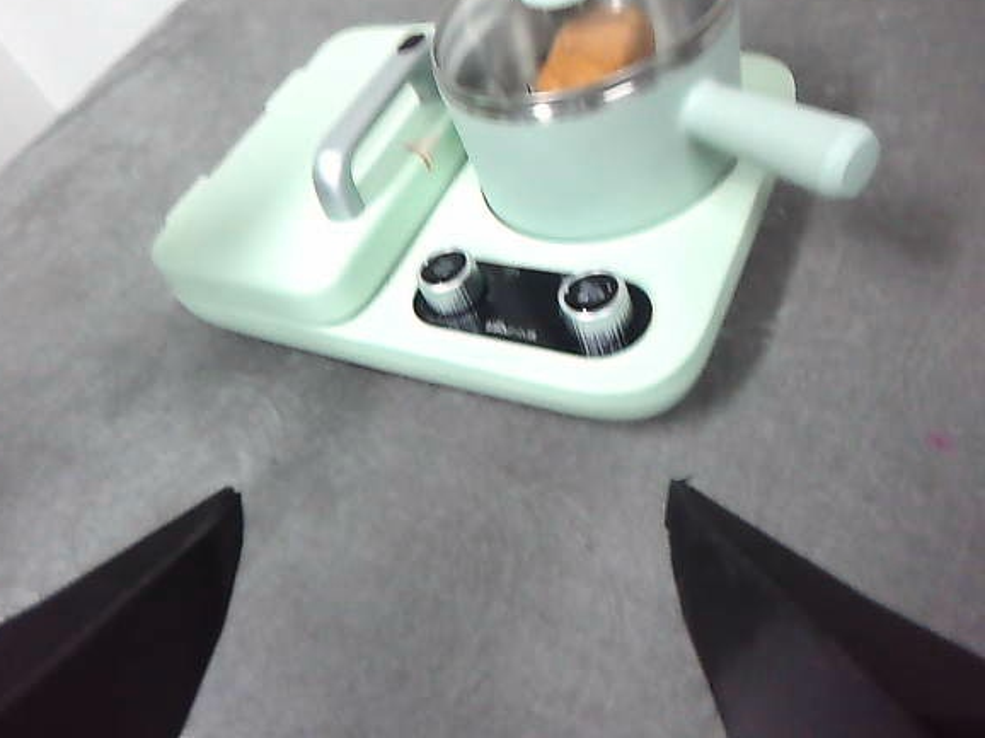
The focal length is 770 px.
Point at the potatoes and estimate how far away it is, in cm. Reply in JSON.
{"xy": [599, 48], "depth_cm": 37.5}
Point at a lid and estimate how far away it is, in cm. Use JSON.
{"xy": [602, 5], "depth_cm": 38.9}
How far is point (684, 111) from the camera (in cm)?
35.8
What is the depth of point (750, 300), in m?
0.420
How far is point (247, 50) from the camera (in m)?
0.863
